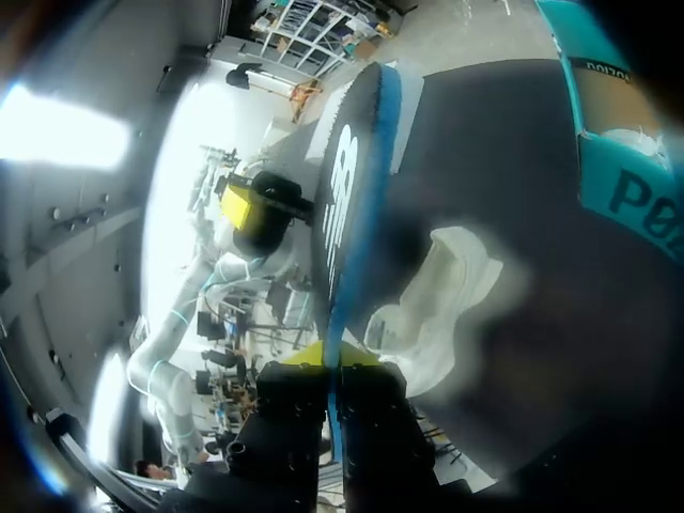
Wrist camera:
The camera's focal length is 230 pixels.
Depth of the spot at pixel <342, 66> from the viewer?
295.0 cm

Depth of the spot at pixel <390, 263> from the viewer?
46.2 cm

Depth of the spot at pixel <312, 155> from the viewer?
67.4 cm

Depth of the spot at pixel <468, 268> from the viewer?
23.9 cm

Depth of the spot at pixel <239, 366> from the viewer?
360.0 cm

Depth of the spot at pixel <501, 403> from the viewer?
20.3 cm

